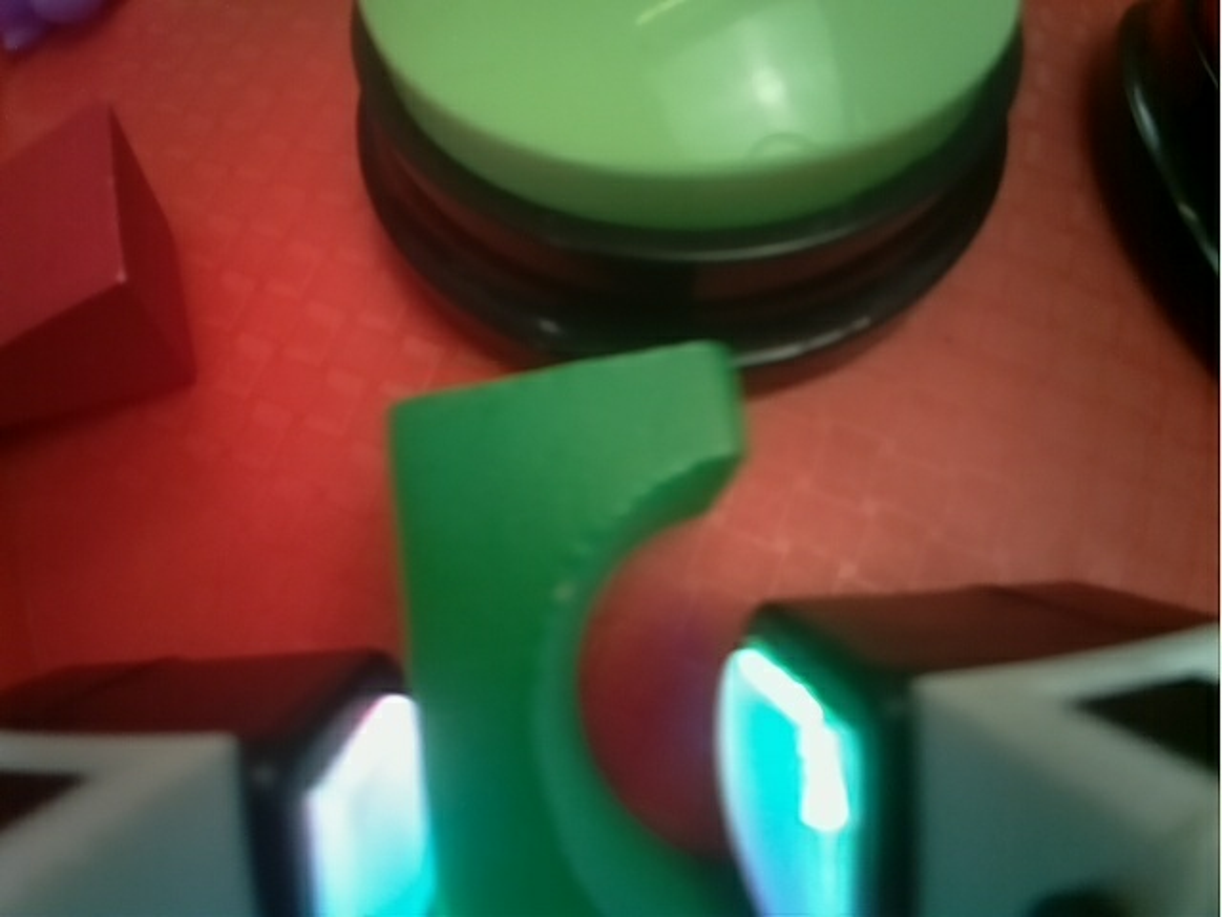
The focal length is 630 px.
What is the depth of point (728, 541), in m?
0.076
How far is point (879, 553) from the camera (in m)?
0.074
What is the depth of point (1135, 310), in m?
0.080
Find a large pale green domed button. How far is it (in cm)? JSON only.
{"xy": [638, 113], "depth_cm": 5.3}
